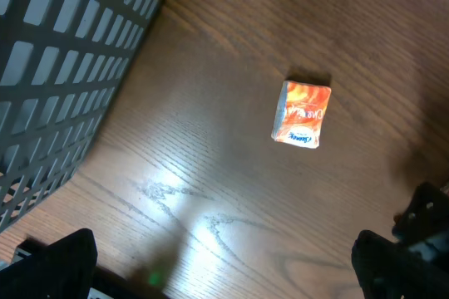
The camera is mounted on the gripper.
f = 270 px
Is the orange packet at column 304, row 98 less than 4 in from the gripper's fingertips?
a. No b. Yes
=> a
